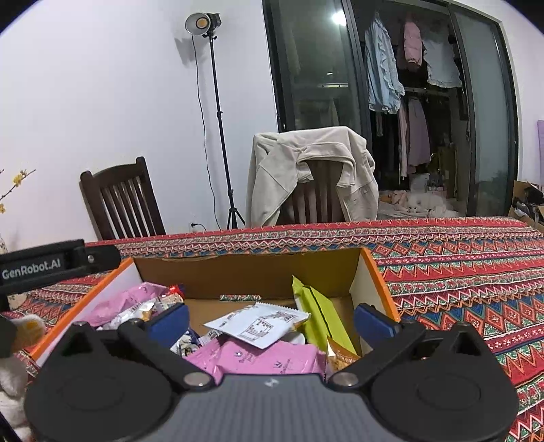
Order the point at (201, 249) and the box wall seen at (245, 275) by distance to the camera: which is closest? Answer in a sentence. Comparing the point at (201, 249) with the box wall seen at (245, 275), the nearer to the camera is the box wall seen at (245, 275).
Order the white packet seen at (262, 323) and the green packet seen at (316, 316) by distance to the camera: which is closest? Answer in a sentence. Comparing the white packet seen at (262, 323) with the green packet seen at (316, 316), the nearer to the camera is the white packet.
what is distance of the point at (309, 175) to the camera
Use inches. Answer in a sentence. The distance from the camera to the point at (309, 175) is 40.6 inches.
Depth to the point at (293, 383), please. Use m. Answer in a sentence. From the viewpoint of this photo, the point at (293, 383) is 0.055 metres away.
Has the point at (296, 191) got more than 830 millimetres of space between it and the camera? Yes.
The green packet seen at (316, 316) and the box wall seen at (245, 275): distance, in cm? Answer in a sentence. The Euclidean distance from the green packet seen at (316, 316) to the box wall seen at (245, 275) measures 12.0 centimetres.
